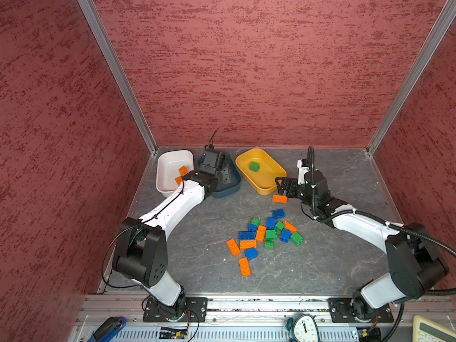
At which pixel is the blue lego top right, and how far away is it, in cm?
(277, 213), 97.5 cm
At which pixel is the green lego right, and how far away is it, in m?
(296, 237), 0.899 m
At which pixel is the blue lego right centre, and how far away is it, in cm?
(284, 238), 89.6 cm
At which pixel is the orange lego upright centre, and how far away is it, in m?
(261, 229), 0.942 m
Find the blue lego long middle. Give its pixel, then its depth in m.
(243, 235), 0.918 m
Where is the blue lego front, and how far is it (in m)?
(252, 253), 0.878 m
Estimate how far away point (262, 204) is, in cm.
102.7
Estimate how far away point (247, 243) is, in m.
0.894
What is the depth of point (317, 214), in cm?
67.4
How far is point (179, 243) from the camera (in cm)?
91.1
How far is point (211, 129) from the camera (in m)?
1.175
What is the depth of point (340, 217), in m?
0.612
